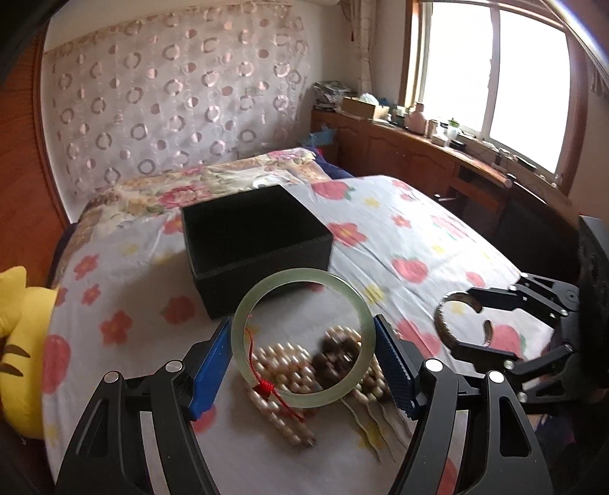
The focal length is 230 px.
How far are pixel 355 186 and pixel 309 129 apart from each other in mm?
1986

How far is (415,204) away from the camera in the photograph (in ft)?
1.32

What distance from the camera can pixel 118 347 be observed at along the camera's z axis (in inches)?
6.35

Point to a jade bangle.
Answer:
[301,339]

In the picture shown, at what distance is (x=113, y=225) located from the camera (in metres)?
0.71

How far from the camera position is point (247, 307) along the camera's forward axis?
0.12 metres

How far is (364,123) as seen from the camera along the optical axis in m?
1.51

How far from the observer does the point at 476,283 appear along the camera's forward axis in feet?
0.83

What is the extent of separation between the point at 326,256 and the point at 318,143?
1775 millimetres

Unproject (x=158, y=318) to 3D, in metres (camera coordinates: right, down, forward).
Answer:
(-0.143, 0.058, 0.194)

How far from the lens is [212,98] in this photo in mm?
1473

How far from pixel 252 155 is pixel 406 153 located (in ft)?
4.43

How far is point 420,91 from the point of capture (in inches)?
56.64

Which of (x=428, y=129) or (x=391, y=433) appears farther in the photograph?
(x=428, y=129)

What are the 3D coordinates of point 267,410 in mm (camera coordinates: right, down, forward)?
(-26, 106, 139)

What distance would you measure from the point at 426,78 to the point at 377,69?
1.532 feet

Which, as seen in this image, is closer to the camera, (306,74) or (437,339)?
(437,339)

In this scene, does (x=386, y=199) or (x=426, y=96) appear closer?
(x=386, y=199)
